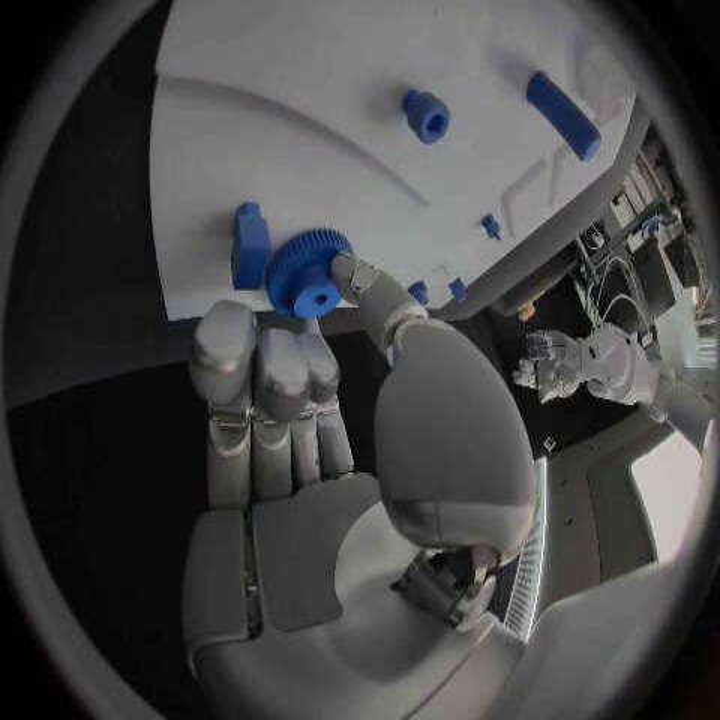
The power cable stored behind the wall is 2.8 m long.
Operator: What's the camera depth reading for point (267, 194), in m? Leave out the unit.
Robot: 0.072
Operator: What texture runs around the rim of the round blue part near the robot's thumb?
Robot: Evenly spaced ridges
Operator: From where the camera is, is the blue block @ (251, 245) the more distant one compared to point (377, 176)? True or false?
Robot: False.
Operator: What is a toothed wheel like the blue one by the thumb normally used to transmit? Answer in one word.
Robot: Motion
Operator: distance between the gear @ (311, 273) and point (267, 194), in m? Leave out the unit.
Robot: 0.043
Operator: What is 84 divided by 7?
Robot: 12
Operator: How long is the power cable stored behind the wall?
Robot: 2.8 m
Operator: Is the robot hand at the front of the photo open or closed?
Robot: It is partly closed, with its fingers curled and its thumb against a blue part.
